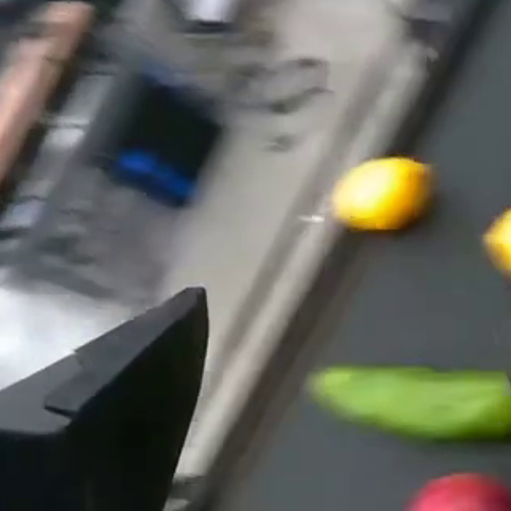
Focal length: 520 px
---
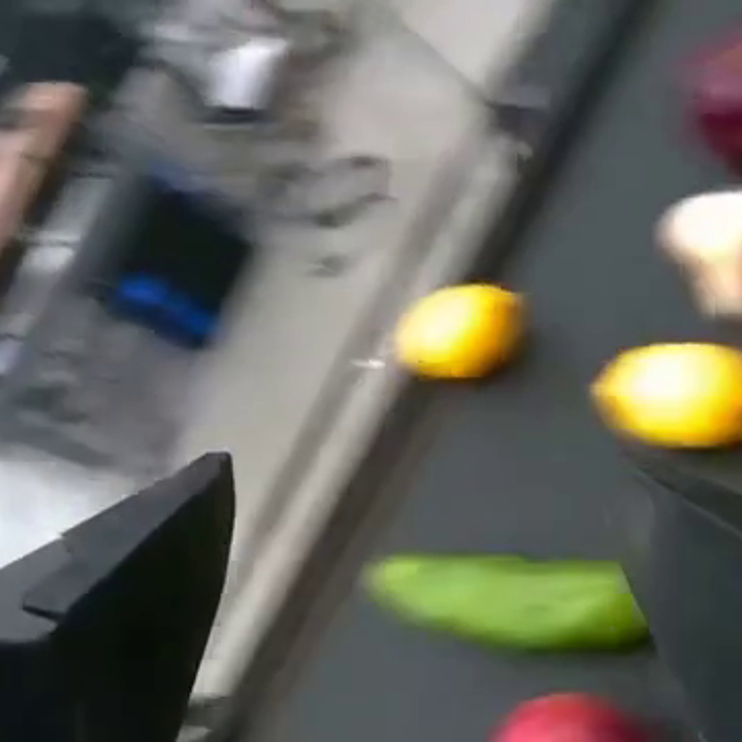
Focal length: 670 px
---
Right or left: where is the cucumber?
right
